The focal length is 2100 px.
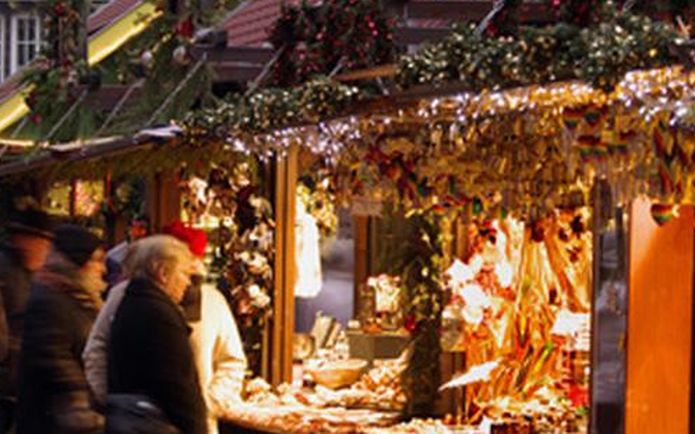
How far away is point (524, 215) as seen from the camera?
31.3 feet

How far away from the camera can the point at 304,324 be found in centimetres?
1290

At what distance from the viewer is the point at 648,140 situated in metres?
7.23

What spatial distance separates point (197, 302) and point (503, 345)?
1476mm

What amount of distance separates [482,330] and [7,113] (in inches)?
367

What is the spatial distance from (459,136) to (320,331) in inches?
144

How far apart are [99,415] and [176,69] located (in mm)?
3685

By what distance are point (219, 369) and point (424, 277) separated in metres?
1.13

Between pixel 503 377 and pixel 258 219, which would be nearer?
pixel 503 377

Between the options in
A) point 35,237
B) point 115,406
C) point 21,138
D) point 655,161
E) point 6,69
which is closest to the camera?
point 655,161

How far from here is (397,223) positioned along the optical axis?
10.9m

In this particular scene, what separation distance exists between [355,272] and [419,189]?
2.28 metres

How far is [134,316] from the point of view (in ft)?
29.7

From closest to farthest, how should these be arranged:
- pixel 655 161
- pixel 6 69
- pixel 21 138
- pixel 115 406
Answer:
1. pixel 655 161
2. pixel 115 406
3. pixel 21 138
4. pixel 6 69

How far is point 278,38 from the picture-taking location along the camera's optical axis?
1041 cm

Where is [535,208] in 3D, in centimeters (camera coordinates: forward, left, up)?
(947, -85, 4)

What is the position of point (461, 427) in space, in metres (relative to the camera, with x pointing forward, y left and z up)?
(9.92, -0.54, -1.00)

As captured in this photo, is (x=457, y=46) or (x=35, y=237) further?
(x=35, y=237)

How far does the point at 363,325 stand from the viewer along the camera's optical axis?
11.9m

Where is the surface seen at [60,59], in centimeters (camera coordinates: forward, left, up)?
(1612, 218, 120)

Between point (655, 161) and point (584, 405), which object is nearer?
point (655, 161)

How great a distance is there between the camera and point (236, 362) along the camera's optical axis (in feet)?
33.5

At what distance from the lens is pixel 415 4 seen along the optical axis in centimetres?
896
